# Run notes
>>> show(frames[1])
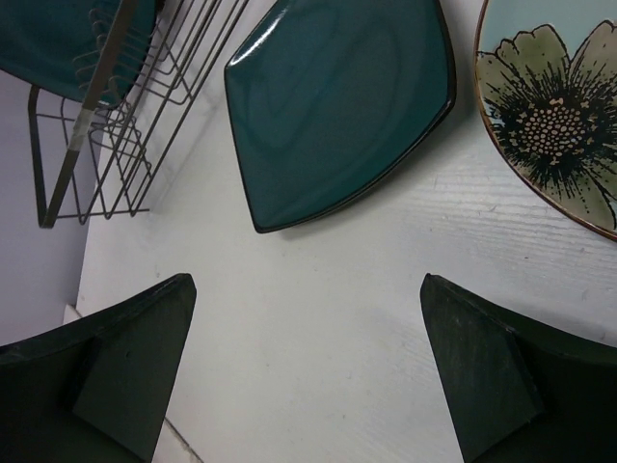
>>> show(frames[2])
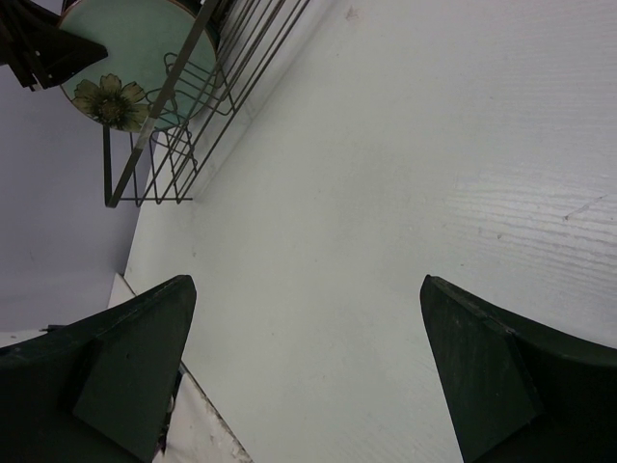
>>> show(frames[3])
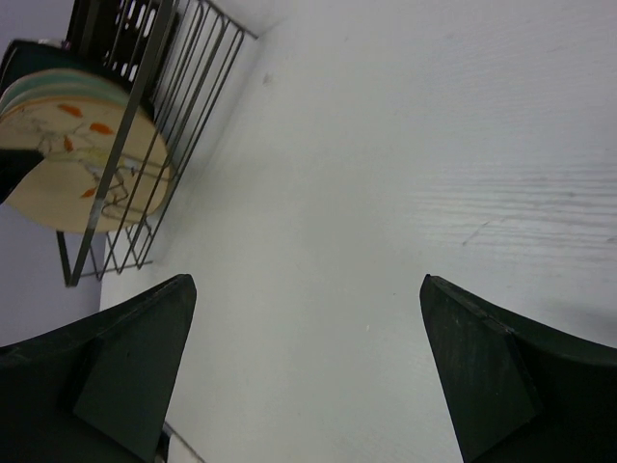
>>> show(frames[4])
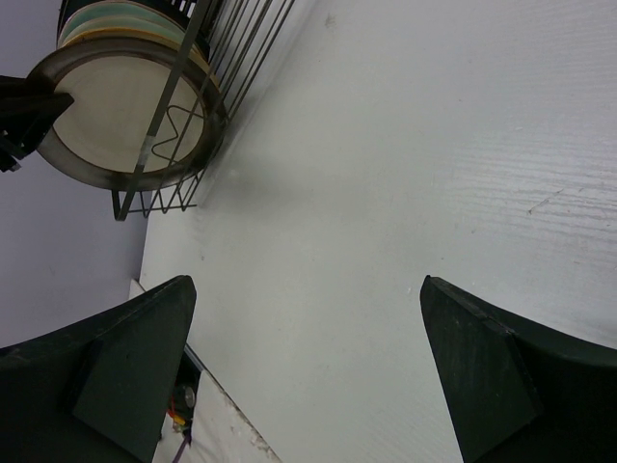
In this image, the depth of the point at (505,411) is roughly 3.3 inches.
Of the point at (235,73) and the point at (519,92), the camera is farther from the point at (235,73).
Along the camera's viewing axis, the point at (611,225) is 7.3 inches out.
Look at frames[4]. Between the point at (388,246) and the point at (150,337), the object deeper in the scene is the point at (388,246).
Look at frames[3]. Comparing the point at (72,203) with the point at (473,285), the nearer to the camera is the point at (473,285).
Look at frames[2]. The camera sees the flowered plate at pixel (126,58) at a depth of 18.6 inches.
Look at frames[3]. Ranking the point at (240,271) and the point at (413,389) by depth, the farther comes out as the point at (240,271).
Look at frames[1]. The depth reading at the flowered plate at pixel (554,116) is 6.6 inches.
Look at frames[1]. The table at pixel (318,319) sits 10.4 inches from the camera.
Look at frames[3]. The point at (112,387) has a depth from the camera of 3.5 inches.
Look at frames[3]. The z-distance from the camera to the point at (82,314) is 30.0 inches.
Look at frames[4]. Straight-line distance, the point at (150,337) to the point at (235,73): 18.3 inches.
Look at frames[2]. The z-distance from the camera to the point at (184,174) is 23.4 inches.
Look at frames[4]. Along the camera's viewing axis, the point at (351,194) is 13.0 inches out.
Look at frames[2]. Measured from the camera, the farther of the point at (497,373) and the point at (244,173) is the point at (244,173).
